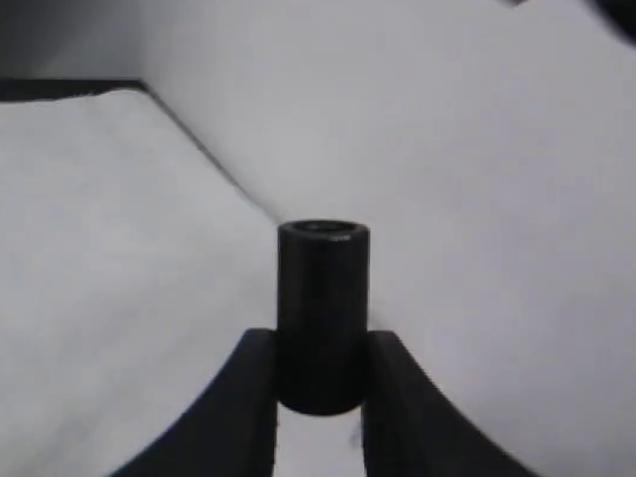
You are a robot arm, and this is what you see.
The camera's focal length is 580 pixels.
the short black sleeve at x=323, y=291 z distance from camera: 4.2 inches
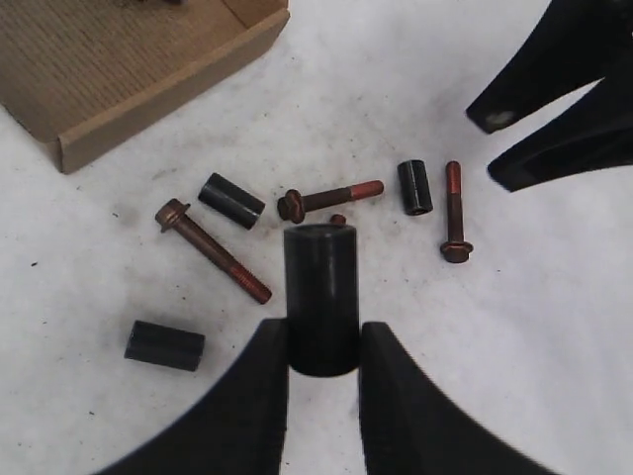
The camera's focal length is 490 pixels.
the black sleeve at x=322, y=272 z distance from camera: 4.5 inches
